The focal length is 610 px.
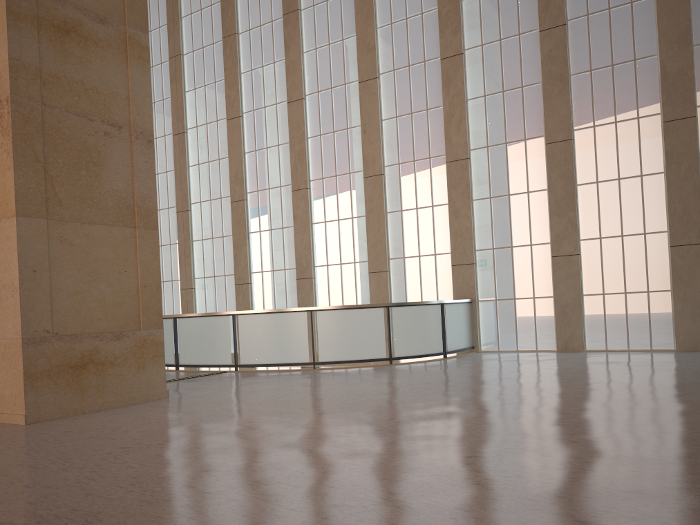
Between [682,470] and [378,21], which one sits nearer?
[682,470]

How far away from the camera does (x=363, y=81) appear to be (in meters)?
22.8

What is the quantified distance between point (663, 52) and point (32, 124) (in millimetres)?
16231

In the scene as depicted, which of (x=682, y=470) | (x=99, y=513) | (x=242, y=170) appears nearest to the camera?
(x=99, y=513)

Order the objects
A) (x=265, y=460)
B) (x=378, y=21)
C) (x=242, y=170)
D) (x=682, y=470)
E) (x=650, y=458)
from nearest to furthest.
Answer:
(x=682, y=470), (x=650, y=458), (x=265, y=460), (x=378, y=21), (x=242, y=170)

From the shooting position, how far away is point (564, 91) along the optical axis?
19.0 metres

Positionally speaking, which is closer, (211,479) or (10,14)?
(211,479)

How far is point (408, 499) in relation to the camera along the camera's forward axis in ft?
16.8

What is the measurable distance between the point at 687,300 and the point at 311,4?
17167 millimetres

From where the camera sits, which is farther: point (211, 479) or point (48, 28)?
point (48, 28)

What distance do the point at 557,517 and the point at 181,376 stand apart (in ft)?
46.2

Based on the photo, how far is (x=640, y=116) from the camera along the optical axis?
59.0ft

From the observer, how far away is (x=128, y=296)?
39.8 ft

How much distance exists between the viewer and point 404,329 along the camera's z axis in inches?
691

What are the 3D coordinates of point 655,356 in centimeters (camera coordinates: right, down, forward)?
(795, 246, 1580)

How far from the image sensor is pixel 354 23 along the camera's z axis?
76.6 ft

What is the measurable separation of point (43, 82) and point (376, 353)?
411 inches

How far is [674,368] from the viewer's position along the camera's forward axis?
13163mm

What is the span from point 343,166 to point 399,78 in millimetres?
3710

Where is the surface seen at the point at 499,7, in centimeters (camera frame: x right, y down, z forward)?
(484, -822, 2036)

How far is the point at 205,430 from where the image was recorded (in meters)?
8.80

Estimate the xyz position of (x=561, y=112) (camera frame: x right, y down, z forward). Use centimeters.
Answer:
(645, -457, 1902)

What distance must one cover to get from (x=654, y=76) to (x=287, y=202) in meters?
13.4
